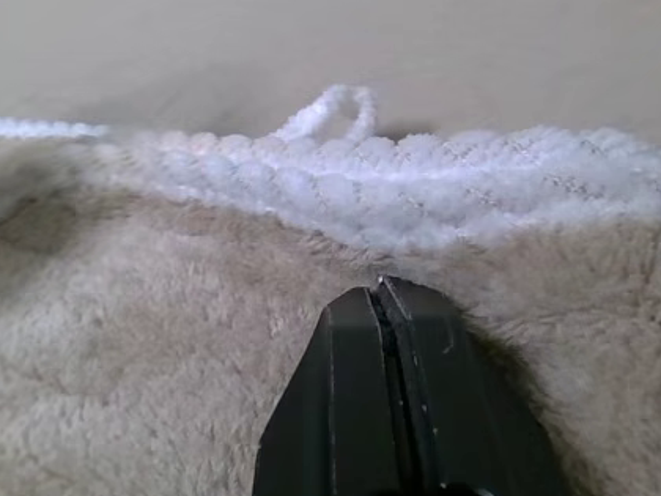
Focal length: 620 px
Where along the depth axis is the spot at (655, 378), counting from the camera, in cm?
7 cm
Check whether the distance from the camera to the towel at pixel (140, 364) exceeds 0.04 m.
Yes
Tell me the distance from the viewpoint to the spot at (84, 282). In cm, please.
11 cm
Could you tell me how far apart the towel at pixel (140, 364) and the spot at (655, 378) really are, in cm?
7 cm
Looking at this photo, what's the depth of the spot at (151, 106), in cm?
20 cm
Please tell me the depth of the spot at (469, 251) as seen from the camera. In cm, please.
9 cm
